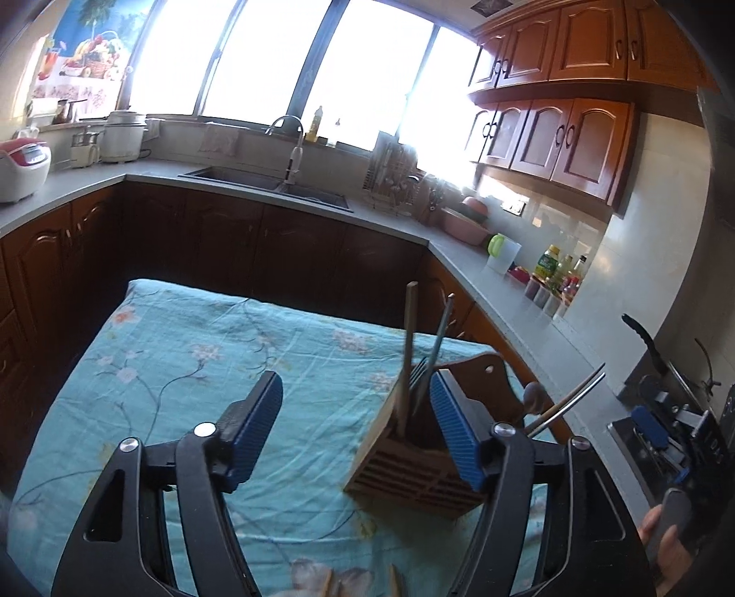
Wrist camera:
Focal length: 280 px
Is it more than 7 ft from the camera to the grey counter at [505, 294]? Reply YES or NO. -> NO
What's the distance to the dish rack at [394, 183] from the camera position, in feet? -> 4.6
Which is the closer of the two, the point at [480, 246] or the teal floral cloth at [183, 367]? -> teal floral cloth at [183, 367]
which one closer to camera, the spoon at [535, 397] or the sink at [275, 183]? -> spoon
Camera distance of the point at [343, 101], in feet? -> 4.7
